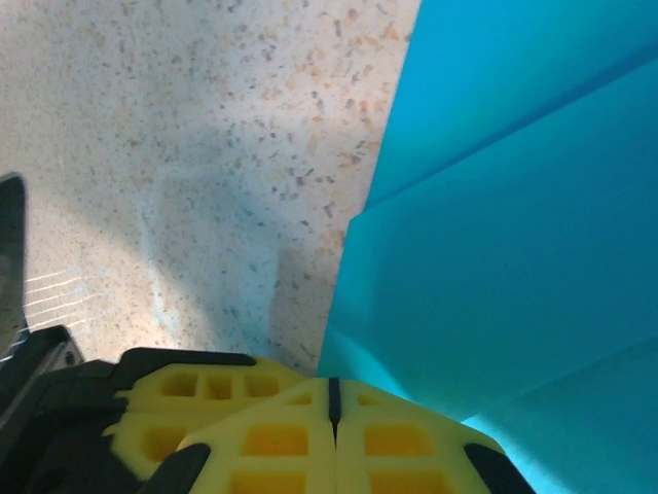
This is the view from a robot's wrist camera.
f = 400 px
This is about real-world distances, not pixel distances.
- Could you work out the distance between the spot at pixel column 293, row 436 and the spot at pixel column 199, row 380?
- Looks like 5.4 cm.
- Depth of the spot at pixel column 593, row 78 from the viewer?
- The spot at pixel column 593, row 78 sits about 6.1 cm away.
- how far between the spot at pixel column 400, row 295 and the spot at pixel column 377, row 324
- I'd say 1.2 cm.
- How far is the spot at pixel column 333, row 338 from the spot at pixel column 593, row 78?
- Approximately 8.6 cm.
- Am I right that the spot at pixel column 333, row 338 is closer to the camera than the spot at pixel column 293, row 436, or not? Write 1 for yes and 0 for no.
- 0
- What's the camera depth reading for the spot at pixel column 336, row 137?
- Around 9.9 cm.
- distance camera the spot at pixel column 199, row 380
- The camera is 11.5 cm from the spot at pixel column 199, row 380.
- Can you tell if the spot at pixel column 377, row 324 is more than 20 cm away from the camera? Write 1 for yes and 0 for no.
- 0
